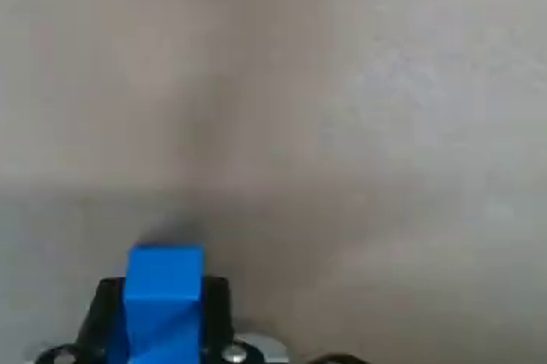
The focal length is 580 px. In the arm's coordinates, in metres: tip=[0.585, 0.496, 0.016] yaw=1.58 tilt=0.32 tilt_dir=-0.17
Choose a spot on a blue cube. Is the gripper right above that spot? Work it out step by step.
Blue cube: pixel (162, 319)
Where the gripper would land: (168, 303)
Error right in the picture ≈ 0.000 m
Error up in the picture ≈ 0.009 m, ignoring height (the point only appears below the landing spot because of the viewpoint)
Picture right, in the arm's axes = (cos(yaw), sin(yaw)) = (cos(1.58), sin(1.58)) = (-0.009, 1.000)
Picture up, in the arm's axes = (-sin(yaw), cos(yaw)) = (-1.000, -0.009)
Move = error right × picture right + error up × picture up = 0.000 × (-0.009, 1.000) + 0.009 × (-1.000, -0.009) = (-0.009, 0.000) m
Goal = tip + move = (0.585, 0.496) + (-0.009, 0.000) = (0.576, 0.496) m
Distance to move = √((-0.009)² + 0.000²) = 0.009 m
Lined up (within 0.02 m)? 0.009 < 0.02, so yes
